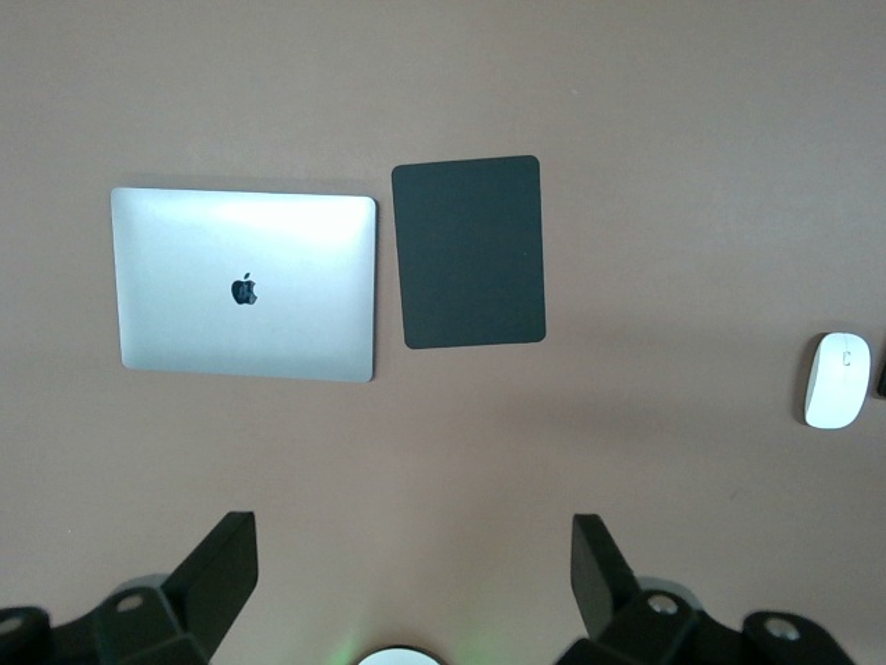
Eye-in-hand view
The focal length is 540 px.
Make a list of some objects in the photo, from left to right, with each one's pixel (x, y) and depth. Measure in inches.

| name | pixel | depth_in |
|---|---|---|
| silver laptop | [209, 281] | 24.4 |
| black mouse pad | [469, 251] | 24.0 |
| white computer mouse | [839, 374] | 23.4 |

